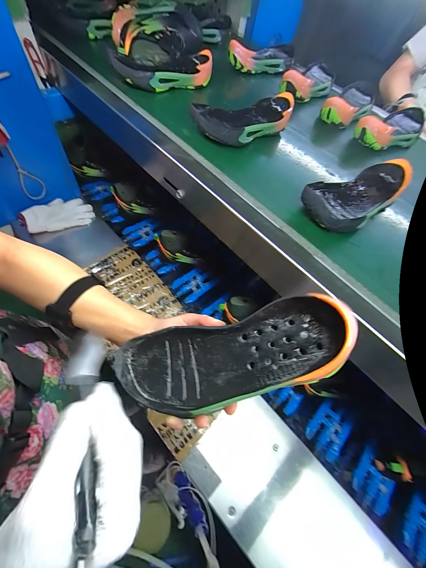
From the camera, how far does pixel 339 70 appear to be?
1.00 metres

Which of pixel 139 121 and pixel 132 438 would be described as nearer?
pixel 132 438

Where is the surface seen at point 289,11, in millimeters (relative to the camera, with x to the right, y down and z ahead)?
(256, -916, 769)

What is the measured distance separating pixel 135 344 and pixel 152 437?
991 millimetres

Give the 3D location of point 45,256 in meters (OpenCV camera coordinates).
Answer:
(-0.231, -0.039, 0.315)

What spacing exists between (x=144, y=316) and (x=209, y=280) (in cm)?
47.0

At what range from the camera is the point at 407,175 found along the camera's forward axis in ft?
1.37

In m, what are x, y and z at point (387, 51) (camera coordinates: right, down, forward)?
(0.681, -0.906, 0.891)

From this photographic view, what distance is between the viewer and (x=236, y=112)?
492 mm

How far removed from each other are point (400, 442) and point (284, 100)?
93.5 centimetres

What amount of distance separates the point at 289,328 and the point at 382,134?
574mm

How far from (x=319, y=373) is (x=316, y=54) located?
1.32 m

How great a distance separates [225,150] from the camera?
1.481ft

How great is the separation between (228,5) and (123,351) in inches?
45.04

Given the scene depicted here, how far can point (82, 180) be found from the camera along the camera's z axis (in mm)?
887

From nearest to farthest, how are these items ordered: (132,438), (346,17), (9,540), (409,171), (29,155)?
(9,540)
(132,438)
(409,171)
(29,155)
(346,17)

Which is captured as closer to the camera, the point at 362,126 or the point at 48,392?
the point at 48,392

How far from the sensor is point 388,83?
0.89m

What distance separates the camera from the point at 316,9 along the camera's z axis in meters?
0.76

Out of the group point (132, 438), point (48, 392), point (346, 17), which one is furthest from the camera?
point (346, 17)

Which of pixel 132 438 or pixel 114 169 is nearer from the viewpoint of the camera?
pixel 132 438

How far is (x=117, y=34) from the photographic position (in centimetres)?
56.1

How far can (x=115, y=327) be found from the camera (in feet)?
1.00
